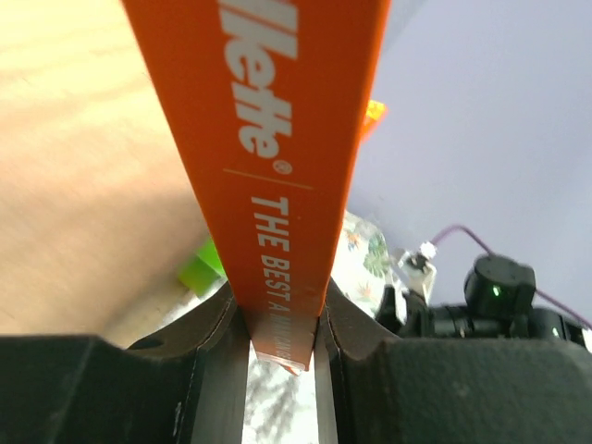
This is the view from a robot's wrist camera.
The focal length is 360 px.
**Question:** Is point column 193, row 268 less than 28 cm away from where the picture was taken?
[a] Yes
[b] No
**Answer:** [b] No

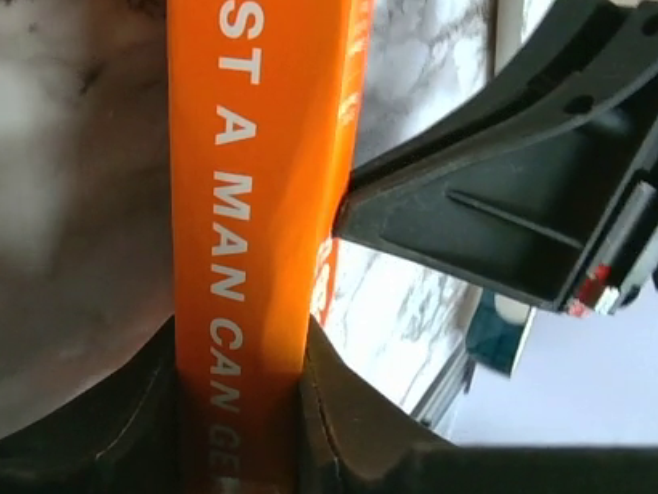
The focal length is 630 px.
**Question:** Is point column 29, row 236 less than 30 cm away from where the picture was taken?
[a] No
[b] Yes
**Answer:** [b] Yes

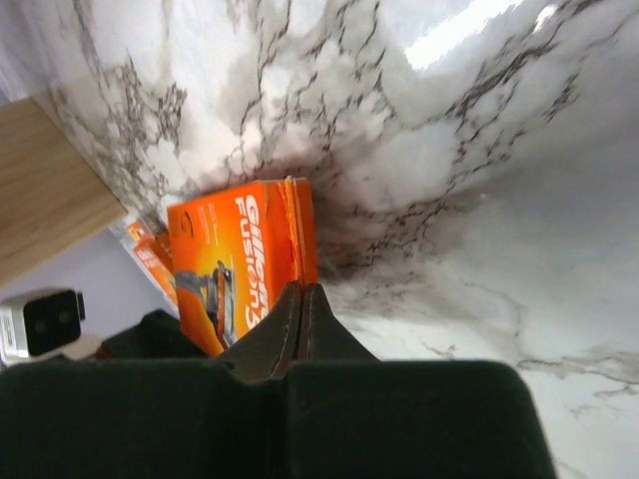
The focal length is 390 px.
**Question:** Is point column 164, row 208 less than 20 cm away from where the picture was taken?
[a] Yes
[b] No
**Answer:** [b] No

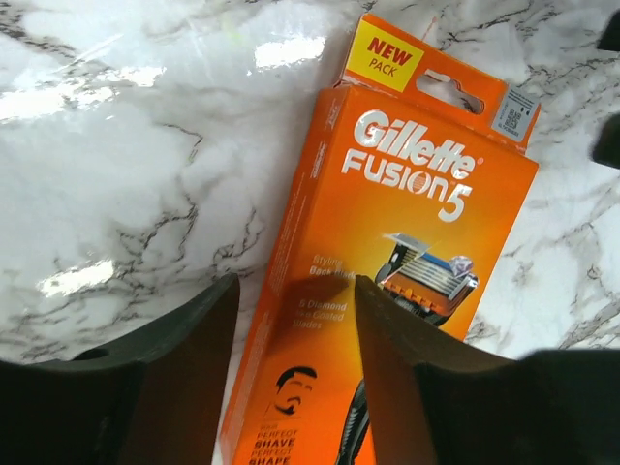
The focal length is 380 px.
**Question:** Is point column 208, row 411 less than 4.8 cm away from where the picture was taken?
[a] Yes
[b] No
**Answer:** [b] No

